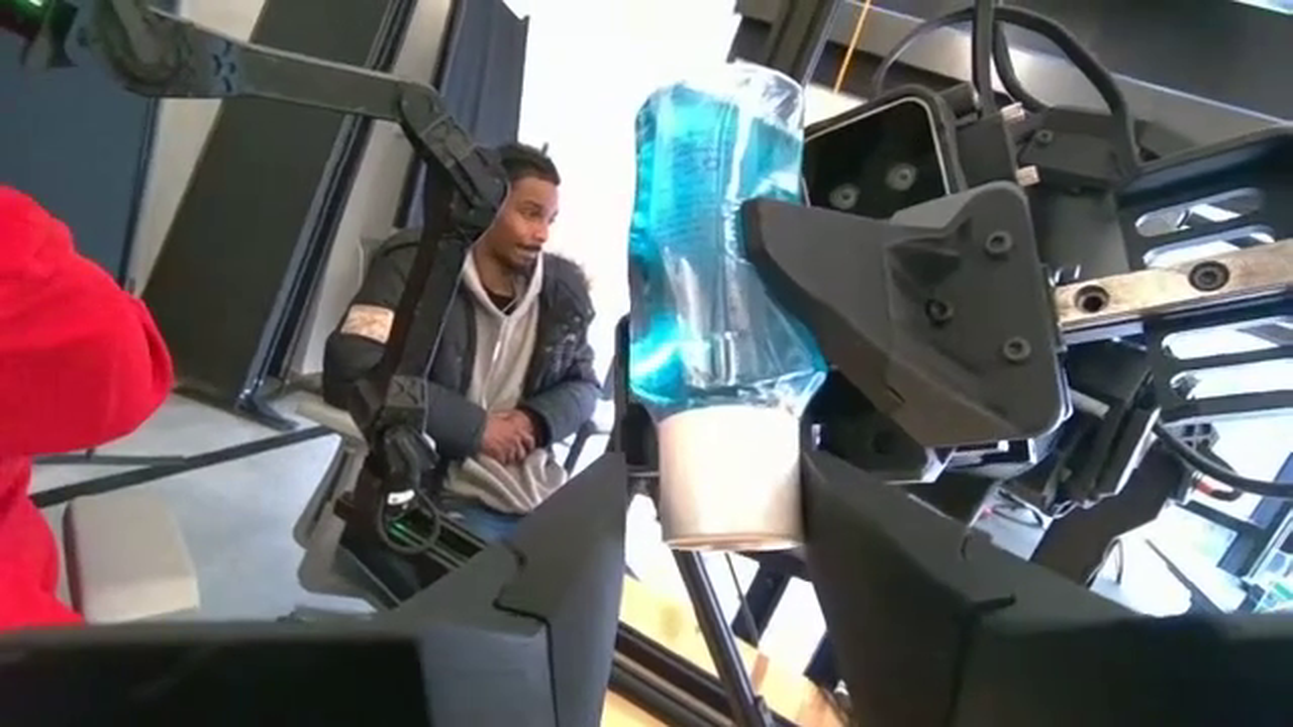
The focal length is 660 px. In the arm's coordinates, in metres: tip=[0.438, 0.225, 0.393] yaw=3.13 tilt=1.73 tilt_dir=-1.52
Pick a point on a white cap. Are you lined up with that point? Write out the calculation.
White cap: at (730, 445)
Where the gripper would land if it went straight down: (723, 473)
Error right in the picture ≈ -0.003 m
Error up in the picture ≈ -0.012 m (measured in the arm's xy plane; from this camera angle, the point appears above the landing spot)
Picture right, in the arm's axes = (cos(yaw), sin(yaw)) = (cos(3.13), sin(3.13)) = (-1.000, 0.012)
Picture up, in the arm's axes = (-sin(yaw), cos(yaw)) = (-0.012, -1.000)
Move = error right * picture right + error up * picture up = -0.003 * (-1.000, 0.012) + (-0.012) * (-0.012, -1.000) = (0.003, 0.012) m
Target = tip + move = (0.438, 0.225) + (0.003, 0.012) = (0.441, 0.237) m
Distance to move = sqrt(0.003^2 + 0.012^2) = 0.012 m
Lined up (within 0.02 m)? 0.012 < 0.02, so yes
